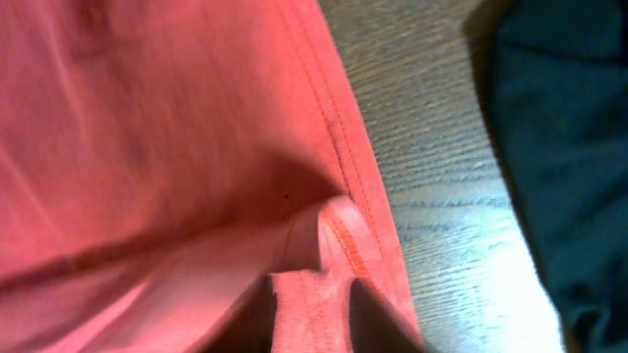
**camera to the spot at x=567, y=278 distance pls
(a) 129 millimeters
(b) 477 millimeters
(c) 917 millimeters
(d) 248 millimeters**
a

**Give me the range from the camera to the spot at x=388, y=25.
(a) 251 millimeters
(b) 517 millimeters
(c) 122 millimeters**
c

**Would the spot at x=209, y=147 be more than 80 millimeters from the camera in this shot?
(a) Yes
(b) No**
a

**The spot at x=605, y=195 — depth?
(a) 116 millimeters
(b) 70 millimeters**
a

**What's the camera's distance to the spot at x=278, y=64?
(a) 14 millimeters
(b) 128 millimeters
(c) 29 millimeters
(d) 61 millimeters**
b

**Give an estimate of the distance between the spot at x=278, y=64 and the spot at x=200, y=43.
(a) 33 millimeters
(b) 58 millimeters**
a

**Compute the depth of the spot at x=200, y=43 in camera coordinates.
(a) 130 millimeters
(b) 232 millimeters**
a

**How far away does the spot at x=306, y=298 sit from the point where this was shot?
(a) 142 millimeters
(b) 378 millimeters
(c) 232 millimeters**
a

